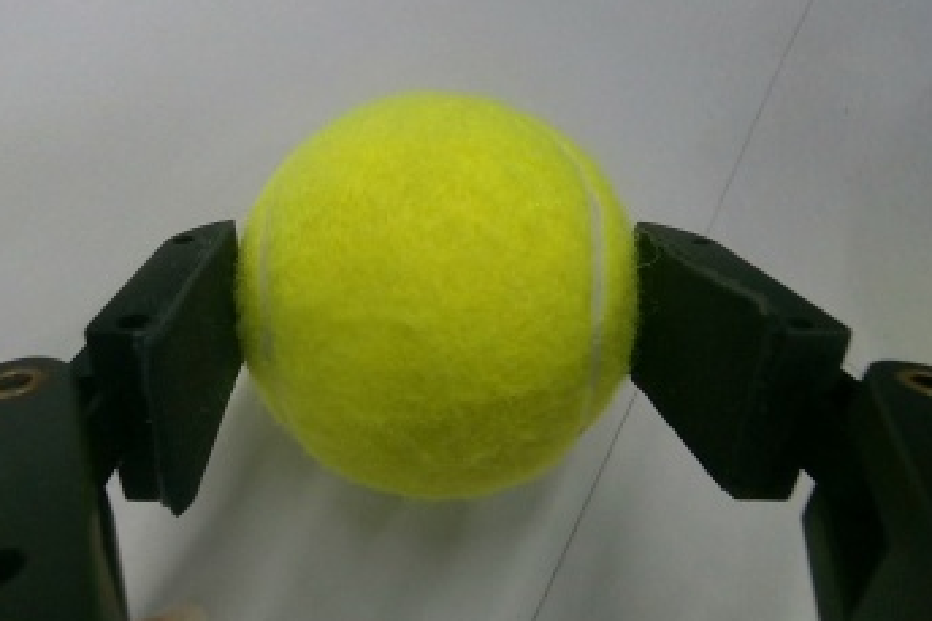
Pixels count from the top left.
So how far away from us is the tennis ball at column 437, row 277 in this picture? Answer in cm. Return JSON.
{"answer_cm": 7.7}
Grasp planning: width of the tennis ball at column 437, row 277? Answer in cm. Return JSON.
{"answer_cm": 6.2}
